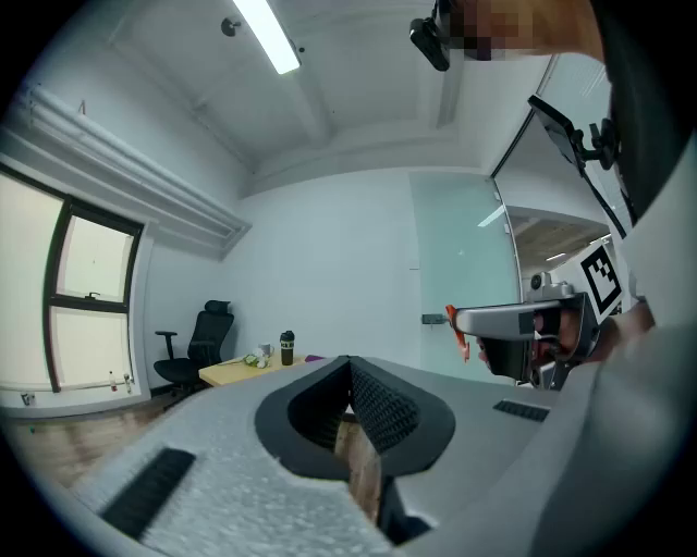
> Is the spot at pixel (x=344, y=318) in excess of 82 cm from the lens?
Yes.
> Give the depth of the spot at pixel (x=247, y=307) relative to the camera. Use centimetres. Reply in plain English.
Along the camera's viewing axis, the spot at pixel (x=247, y=307) is 170.5 cm out.
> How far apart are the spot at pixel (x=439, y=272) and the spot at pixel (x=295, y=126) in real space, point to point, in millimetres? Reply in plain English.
The real-world distance between the spot at pixel (x=439, y=272) and the spot at pixel (x=295, y=126) is approximately 2573 mm.
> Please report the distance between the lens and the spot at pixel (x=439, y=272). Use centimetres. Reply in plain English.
The spot at pixel (x=439, y=272) has a depth from the camera of 127.7 cm.
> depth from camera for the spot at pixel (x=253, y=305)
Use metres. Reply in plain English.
The spot at pixel (x=253, y=305) appears at a camera distance of 1.689 m.
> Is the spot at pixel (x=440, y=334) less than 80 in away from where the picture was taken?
Yes.
